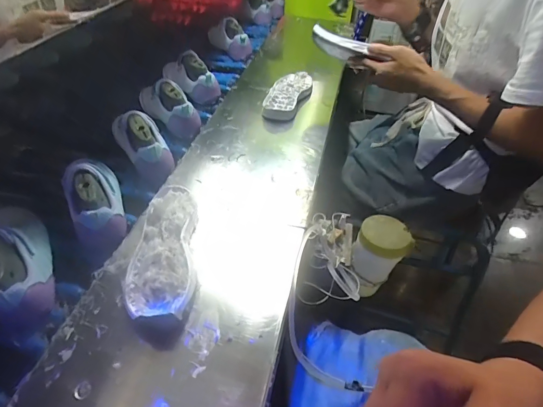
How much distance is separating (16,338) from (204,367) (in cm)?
24.3

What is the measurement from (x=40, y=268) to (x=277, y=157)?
0.387 metres

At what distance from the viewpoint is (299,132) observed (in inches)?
28.01

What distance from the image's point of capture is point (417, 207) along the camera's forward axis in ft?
2.605

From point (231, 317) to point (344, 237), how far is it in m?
0.242

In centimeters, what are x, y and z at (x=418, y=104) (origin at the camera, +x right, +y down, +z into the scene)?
(33.0, -22.4, 82.3)

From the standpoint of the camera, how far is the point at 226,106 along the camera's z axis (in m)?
0.789

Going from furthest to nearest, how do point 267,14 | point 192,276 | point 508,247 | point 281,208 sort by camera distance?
point 508,247 > point 267,14 > point 281,208 > point 192,276

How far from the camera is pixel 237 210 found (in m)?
0.559

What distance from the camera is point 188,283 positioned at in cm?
43.0

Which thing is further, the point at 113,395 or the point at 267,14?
the point at 267,14

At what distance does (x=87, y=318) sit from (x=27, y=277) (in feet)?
0.305

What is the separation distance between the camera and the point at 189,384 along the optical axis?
0.368 meters

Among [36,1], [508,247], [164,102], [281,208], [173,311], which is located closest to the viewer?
[173,311]

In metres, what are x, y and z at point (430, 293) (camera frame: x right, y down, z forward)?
(0.531, 0.301, 1.225)

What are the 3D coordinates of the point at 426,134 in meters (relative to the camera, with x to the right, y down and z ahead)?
(0.319, -0.142, 0.752)

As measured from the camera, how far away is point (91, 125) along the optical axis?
2.775 ft

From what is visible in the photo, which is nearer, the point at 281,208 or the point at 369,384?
the point at 369,384

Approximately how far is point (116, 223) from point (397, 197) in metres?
0.583

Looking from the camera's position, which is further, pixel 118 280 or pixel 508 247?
pixel 508 247

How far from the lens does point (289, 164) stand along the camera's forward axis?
621 millimetres

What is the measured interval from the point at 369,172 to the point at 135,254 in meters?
0.572

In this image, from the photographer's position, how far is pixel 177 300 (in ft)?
1.355
